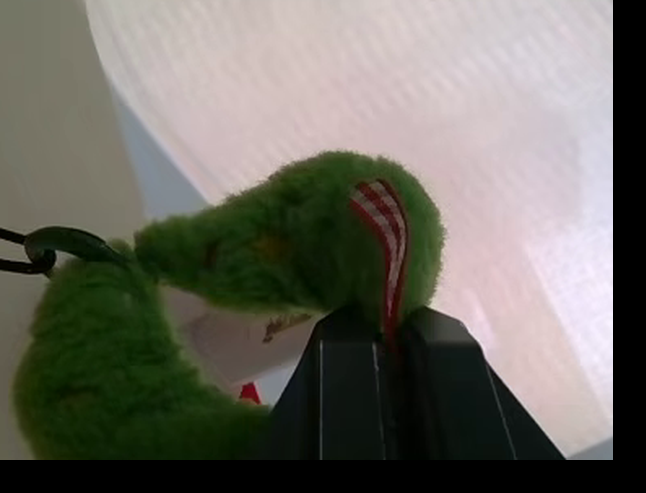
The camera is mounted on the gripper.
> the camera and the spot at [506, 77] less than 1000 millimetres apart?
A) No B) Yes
B)
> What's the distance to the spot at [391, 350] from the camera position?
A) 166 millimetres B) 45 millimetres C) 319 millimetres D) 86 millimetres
D)
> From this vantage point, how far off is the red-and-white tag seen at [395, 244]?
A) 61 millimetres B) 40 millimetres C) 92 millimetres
C)
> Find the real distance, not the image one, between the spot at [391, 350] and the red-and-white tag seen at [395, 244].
15 millimetres
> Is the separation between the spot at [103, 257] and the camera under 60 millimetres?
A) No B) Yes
A)
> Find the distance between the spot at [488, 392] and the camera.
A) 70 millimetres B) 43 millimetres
A)
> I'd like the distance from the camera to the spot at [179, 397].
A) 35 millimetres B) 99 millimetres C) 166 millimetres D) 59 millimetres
B)
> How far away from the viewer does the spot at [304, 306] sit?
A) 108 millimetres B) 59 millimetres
A)
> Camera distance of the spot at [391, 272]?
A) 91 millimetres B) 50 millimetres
A)
